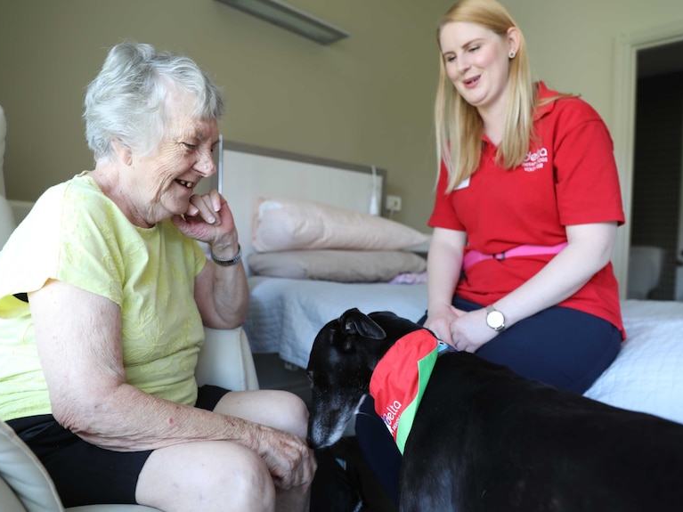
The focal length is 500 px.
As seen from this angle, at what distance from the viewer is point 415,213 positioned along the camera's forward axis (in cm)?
385

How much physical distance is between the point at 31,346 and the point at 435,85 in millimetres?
3614

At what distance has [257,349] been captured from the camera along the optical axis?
205cm

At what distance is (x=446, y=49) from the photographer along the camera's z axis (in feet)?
4.52

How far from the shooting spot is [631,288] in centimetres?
514

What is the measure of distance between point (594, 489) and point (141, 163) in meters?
0.93

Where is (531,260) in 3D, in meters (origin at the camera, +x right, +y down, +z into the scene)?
(0.49, 0.01, 1.27)

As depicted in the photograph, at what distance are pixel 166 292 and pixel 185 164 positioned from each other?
0.27 m

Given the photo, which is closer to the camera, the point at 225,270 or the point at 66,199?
the point at 66,199

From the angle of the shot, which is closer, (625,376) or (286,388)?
(625,376)

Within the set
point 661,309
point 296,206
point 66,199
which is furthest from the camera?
point 296,206

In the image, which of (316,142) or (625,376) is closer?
(625,376)

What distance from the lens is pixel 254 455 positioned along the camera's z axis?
840 millimetres

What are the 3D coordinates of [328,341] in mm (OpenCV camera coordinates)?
(-31, 198, 1154)

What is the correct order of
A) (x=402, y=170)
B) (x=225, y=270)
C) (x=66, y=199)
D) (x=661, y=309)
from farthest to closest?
(x=402, y=170), (x=661, y=309), (x=225, y=270), (x=66, y=199)

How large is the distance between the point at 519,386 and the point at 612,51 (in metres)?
3.56

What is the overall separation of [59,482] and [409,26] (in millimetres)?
3633

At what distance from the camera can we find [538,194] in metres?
1.23

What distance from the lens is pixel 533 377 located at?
107 cm

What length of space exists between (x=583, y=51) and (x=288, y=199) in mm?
2650

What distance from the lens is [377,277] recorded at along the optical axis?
241 centimetres

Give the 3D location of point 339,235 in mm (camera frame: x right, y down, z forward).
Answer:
(-9, -101, 2449)

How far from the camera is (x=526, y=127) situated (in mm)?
1250
